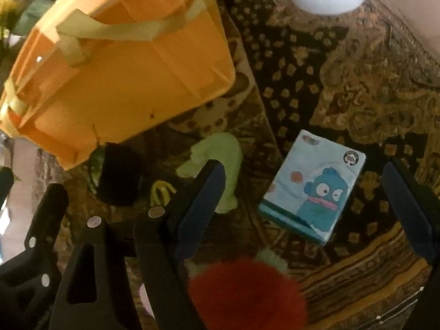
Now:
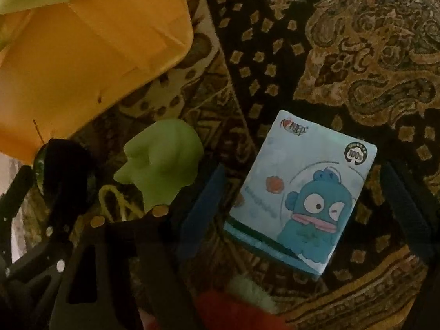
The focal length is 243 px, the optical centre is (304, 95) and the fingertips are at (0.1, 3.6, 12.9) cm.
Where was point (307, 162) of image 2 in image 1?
[319, 162]
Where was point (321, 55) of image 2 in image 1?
[330, 93]
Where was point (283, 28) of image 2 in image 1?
[303, 72]
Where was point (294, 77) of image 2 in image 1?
[310, 109]
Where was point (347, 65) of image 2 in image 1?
[349, 100]
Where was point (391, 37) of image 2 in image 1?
[383, 79]
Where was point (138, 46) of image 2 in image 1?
[193, 78]
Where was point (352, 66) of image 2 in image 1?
[352, 101]
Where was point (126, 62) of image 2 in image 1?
[183, 90]
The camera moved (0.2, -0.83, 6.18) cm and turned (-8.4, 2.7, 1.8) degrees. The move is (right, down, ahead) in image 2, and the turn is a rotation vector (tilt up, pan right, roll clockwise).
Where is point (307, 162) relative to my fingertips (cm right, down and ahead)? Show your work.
Match in image 1: (319, 162)
Lens distortion: small
Without the rotation = (319, 162) rotated by (8.4, -2.7, -1.8) degrees = (309, 125)
Disparity in y = 125 - 162 = -37 px
Pixels from centre = 125 - 95 = 30 px
Depth = (focal length * move down - pixels from centre * move ahead) / disparity = (243 * (-0.83) - 30 * 6.18) / (-37) = (-201.69 - 185.4) / (-37) = -387.09 / (-37) = 10.5 cm
Right of the camera = (x - centre x) * depth / focal length = (307 - 304) * 10.5 / 243 = 0.1 cm
Down from the camera = (y - centre y) * depth / focal length = (162 - 95) * 10.5 / 243 = 2.9 cm
From the fingertips = (right, down, depth) - fingertips = (0.1, 2.9, 10.5) - (0.1, 3.6, 12.9) = (0.0, -0.7, -2.4) cm
Would the fingertips close on that exact spot? maybe
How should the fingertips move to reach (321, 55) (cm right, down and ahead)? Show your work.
Match in image 1: (330, 93)
Lens distortion: small
Without the rotation = (330, 93) rotated by (8.4, -2.7, -1.8) degrees = (318, 57)
Disparity in x = 318 - 321 = -3 px, too small to triangulate
Estimated depth ~ 16.2 cm
Right of the camera = (x - centre x) * depth / focal length = (321 - 304) * 16.2 / 243 = 1.1 cm
Down from the camera = (y - centre y) * depth / focal length = (55 - 95) * 16.2 / 243 = -2.7 cm
From the fingertips = (right, down, depth) - fingertips = (1.1, -2.7, 16.2) - (0.1, 3.6, 12.9) = (1.0, -6.3, 3.3) cm
Would the fingertips close on that exact spot? no
